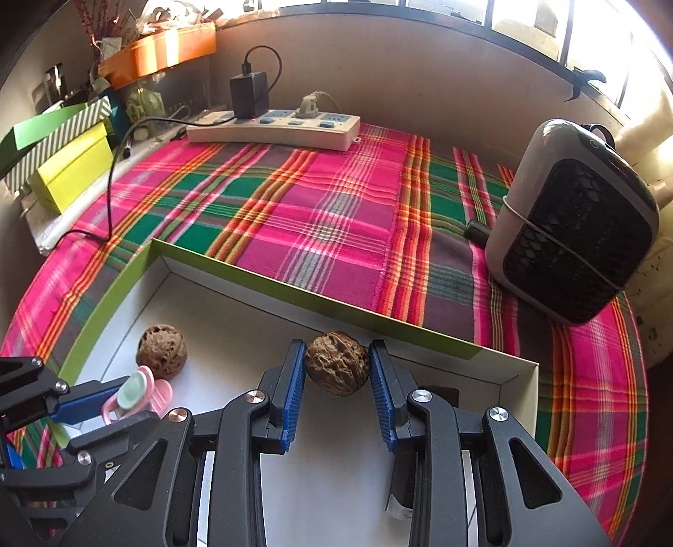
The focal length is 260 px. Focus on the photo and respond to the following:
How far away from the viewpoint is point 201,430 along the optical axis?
0.209 ft

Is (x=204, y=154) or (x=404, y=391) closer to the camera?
(x=404, y=391)

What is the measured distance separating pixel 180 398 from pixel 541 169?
238 mm

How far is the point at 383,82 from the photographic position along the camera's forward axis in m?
0.331

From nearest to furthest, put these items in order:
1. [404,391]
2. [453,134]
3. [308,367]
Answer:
[404,391] → [308,367] → [453,134]

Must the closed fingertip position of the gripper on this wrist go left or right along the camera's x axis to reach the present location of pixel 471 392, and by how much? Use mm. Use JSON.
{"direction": "right", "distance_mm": 76}

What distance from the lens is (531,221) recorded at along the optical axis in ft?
0.388

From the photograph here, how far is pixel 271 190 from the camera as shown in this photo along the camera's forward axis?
0.221 m

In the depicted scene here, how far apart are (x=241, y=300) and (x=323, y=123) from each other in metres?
0.235

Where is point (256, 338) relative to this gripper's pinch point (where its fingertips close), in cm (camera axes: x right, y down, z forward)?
(-4.5, -0.5, 0.9)

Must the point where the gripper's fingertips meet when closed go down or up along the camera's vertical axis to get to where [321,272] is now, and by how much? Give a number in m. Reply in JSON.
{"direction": "up", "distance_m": 0.043}

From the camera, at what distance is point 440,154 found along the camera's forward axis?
299 millimetres

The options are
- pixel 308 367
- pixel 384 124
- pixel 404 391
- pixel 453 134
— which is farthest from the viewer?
pixel 384 124

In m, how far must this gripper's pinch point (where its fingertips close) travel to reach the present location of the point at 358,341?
0.013

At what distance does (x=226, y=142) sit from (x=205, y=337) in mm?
290

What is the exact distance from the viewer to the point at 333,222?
198 millimetres

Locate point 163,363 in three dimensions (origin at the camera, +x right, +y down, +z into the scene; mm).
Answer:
(-87, 41, 106)

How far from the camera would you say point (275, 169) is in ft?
0.808

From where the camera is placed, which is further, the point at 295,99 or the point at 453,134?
the point at 295,99

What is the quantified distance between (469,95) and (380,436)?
455 millimetres

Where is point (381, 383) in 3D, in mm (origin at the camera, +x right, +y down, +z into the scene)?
(17, 36, 87)

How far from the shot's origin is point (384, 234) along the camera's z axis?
0.194 m

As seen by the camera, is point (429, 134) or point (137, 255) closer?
point (137, 255)

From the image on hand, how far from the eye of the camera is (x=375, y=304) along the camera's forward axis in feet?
0.512

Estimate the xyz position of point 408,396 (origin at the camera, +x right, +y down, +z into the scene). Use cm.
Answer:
(2.5, 3.8, 7.8)

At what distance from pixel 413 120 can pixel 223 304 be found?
0.411m

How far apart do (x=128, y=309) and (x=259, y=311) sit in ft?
0.304
